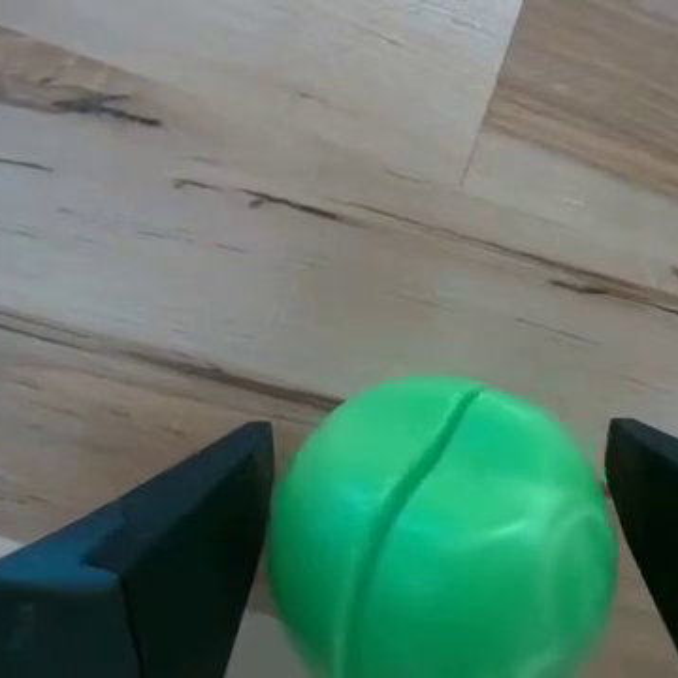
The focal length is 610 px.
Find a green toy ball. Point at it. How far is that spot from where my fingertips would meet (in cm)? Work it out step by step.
Where the fingertips would meet: at (442, 445), depth ≈ 10.9 cm
Green toy ball: at (443, 543), depth ≈ 8.2 cm
Forward = object depth − fingertip depth = 8.2 − 10.9 = -2.7 cm
Right of the fingertips ≈ -0.2 cm
Down from the fingertips ≈ 0.9 cm
Distance = √(forward² + right² + down²) = √((-2.7)² + (-0.2)² + 0.9²) = 2.9 cm
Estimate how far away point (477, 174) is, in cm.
11.3
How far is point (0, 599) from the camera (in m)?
0.043
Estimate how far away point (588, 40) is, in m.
0.113
